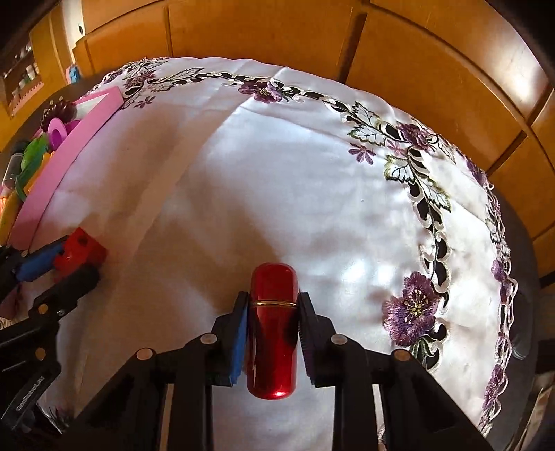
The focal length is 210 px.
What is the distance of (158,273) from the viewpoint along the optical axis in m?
0.119

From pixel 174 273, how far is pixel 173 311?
0.023m

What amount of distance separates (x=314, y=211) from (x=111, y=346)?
0.168 metres

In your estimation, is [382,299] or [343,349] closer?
[343,349]

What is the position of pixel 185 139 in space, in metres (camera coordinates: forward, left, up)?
(0.165, 0.079, 0.093)

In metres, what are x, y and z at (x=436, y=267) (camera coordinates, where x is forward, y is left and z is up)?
(0.144, -0.141, -0.022)

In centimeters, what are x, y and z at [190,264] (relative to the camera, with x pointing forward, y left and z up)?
(12.4, 5.0, -1.3)

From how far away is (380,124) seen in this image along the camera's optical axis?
0.213 m

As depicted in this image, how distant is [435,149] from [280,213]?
263 mm

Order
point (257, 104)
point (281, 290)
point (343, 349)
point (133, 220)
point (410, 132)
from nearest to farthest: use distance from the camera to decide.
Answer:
point (343, 349) < point (281, 290) < point (133, 220) < point (257, 104) < point (410, 132)

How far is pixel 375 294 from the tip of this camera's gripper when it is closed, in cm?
6.9

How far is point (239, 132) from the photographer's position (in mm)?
173

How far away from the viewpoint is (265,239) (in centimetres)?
13.8

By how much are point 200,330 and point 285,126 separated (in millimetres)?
186

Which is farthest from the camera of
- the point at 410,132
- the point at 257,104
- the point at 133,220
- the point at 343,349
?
the point at 410,132

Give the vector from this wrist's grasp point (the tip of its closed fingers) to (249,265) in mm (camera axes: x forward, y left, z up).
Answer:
(0, 15, 23)

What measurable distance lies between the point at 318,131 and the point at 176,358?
0.214 m

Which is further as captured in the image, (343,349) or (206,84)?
(206,84)

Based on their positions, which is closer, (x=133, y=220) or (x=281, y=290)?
(x=281, y=290)

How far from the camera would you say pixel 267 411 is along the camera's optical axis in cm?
9.3

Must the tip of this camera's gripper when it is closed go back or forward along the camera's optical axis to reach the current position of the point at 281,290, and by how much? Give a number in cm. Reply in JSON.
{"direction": "back", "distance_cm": 2.2}

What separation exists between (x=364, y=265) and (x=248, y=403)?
11.6cm

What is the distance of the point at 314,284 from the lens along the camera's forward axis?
130 millimetres

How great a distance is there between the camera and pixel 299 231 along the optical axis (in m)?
0.143

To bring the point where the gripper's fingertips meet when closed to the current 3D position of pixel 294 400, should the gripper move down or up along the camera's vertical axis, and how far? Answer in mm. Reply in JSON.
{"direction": "down", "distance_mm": 54}

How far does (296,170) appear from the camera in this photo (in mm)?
164

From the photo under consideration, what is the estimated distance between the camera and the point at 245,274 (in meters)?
0.127
